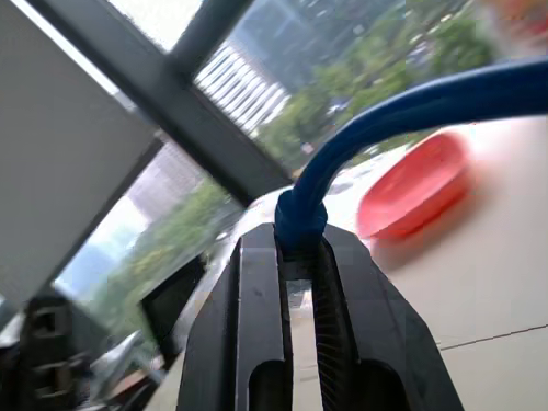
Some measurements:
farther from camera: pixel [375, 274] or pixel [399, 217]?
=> Pixel [399, 217].
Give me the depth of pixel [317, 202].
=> About 0.079 metres.
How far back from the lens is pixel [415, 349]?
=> About 0.063 metres.
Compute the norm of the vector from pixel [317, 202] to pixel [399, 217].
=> About 0.478 metres.
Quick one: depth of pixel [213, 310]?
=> About 0.069 metres.
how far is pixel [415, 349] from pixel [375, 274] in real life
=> About 0.016 metres.
